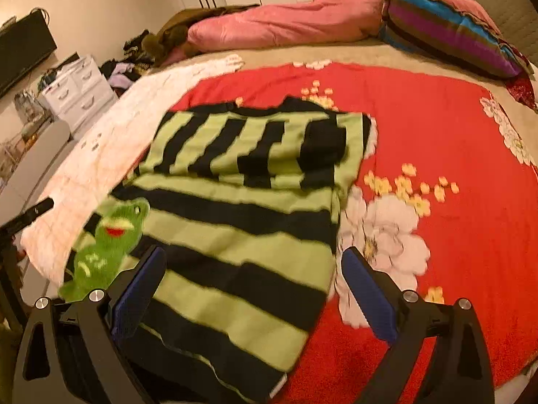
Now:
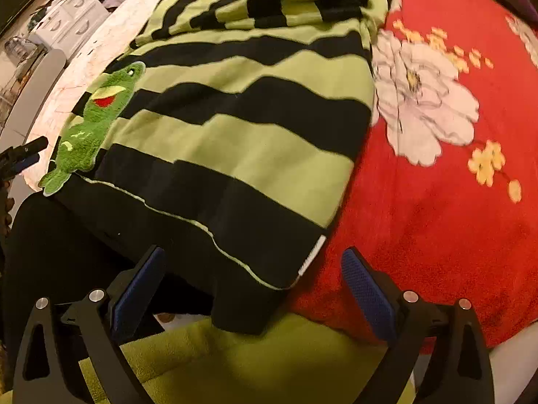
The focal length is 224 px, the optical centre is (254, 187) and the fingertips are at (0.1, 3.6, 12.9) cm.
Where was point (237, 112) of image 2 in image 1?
[229, 290]
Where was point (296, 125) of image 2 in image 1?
[270, 307]
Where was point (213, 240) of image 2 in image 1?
[214, 371]
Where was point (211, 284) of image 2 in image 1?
[213, 395]
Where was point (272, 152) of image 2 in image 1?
[253, 326]
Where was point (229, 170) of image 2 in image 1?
[224, 328]
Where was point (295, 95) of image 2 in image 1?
[271, 283]
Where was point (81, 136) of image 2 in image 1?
[97, 263]
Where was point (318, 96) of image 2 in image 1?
[288, 281]
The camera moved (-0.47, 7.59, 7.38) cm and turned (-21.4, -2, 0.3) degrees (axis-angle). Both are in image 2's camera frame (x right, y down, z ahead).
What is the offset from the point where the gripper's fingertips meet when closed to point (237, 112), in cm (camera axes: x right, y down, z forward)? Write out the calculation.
Match in image 1: (229, 290)
Lens distortion: too large to triangulate
Estimated depth ≈ 15.7 cm
Right of the camera ≈ -1.2 cm
Down from the camera ≈ -5.5 cm
Offset = (right, down, depth) - fingertips = (-1.2, -5.5, 15.7) - (0.1, 3.6, 12.9) = (-1.3, -9.1, 2.8) cm
Between the fingers? no
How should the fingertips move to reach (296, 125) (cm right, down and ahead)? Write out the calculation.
Match in image 1: (270, 307)
Lens distortion: too large to triangulate
Estimated depth ≈ 13.9 cm
Right of the camera ≈ 2.8 cm
Down from the camera ≈ -4.0 cm
Offset = (right, down, depth) - fingertips = (2.8, -4.0, 13.9) - (0.1, 3.6, 12.9) = (2.7, -7.6, 1.0) cm
Between the fingers? no
